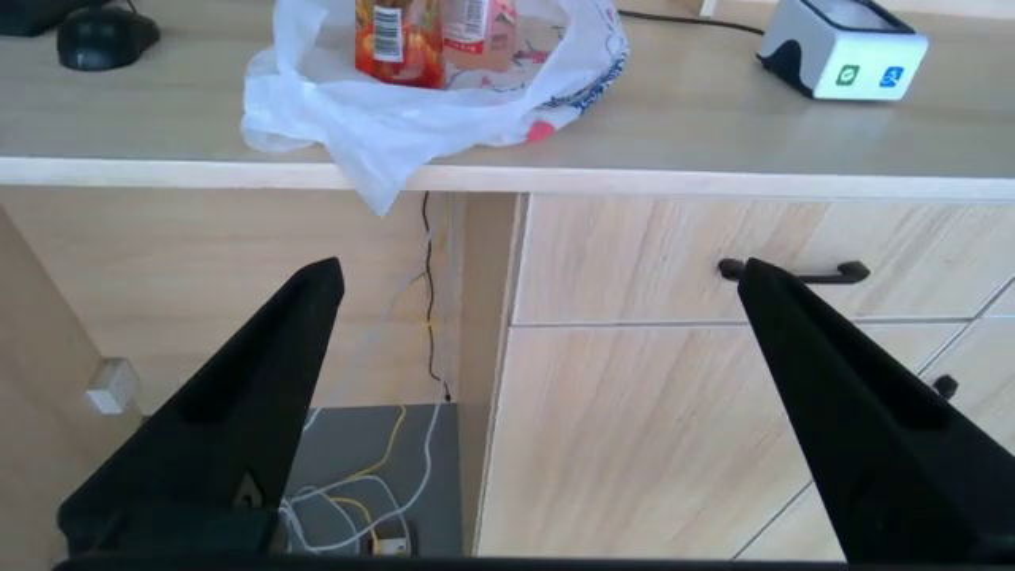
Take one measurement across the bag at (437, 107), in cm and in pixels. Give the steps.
True size ≈ 22.1 cm
Edge pixels: (245, 107), (589, 107)
Size in the image = 589 - 245 = 344 px
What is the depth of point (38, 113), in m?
0.333
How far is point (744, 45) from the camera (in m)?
0.579
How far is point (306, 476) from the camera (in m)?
1.101
